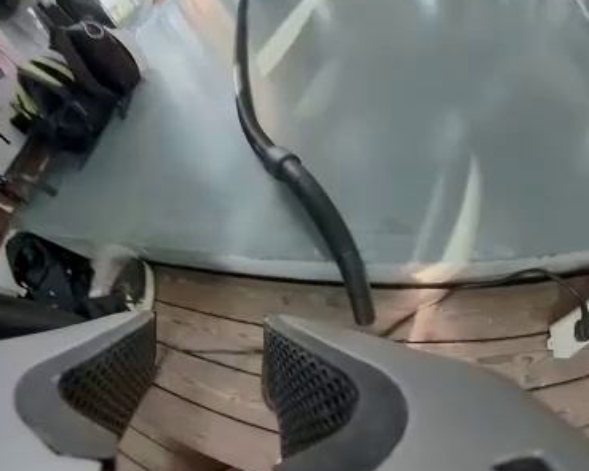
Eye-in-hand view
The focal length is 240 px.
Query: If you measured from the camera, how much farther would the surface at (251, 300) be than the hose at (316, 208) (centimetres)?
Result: 11.8 cm.
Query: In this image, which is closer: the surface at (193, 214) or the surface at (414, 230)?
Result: The surface at (414, 230).
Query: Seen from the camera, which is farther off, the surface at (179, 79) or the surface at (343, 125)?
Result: The surface at (179, 79).
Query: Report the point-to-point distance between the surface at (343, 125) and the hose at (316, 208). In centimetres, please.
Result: 22.1 cm.
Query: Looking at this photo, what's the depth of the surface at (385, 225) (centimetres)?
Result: 37.9 cm.
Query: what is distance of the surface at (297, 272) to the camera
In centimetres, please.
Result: 42.8 cm.
